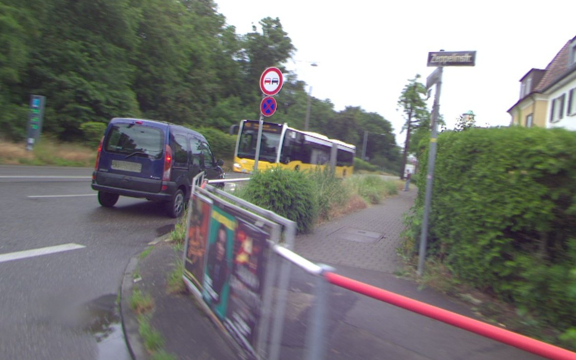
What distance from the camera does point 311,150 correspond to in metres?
29.3

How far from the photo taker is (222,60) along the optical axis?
47.4 metres

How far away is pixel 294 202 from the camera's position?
8.10m

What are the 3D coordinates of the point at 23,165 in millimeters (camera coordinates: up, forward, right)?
(496, 15852, -8885)

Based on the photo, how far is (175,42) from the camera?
39.8m

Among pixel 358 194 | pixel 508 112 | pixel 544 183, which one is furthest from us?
pixel 508 112

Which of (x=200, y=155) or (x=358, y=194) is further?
(x=358, y=194)

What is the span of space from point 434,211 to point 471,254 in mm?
1367

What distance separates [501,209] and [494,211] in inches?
4.4

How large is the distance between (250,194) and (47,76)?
2051 cm

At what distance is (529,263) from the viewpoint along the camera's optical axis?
13.8 ft

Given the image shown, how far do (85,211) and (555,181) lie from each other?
7.71m

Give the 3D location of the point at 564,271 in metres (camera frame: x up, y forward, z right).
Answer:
(-0.83, 4.01, 2.61)

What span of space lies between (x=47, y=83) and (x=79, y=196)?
16.9 m

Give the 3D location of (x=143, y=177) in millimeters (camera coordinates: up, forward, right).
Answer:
(57, 8487, -2651)

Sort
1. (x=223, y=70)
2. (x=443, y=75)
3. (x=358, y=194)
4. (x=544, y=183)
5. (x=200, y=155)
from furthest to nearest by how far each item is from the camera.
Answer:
(x=223, y=70), (x=358, y=194), (x=200, y=155), (x=443, y=75), (x=544, y=183)

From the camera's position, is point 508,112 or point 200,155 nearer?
point 200,155

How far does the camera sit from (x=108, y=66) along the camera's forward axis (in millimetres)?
27609

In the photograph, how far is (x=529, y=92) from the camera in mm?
31065

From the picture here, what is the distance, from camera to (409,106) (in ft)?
111

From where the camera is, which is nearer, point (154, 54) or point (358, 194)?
point (358, 194)

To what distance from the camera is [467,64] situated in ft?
17.4

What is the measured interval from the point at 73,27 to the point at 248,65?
1291 inches
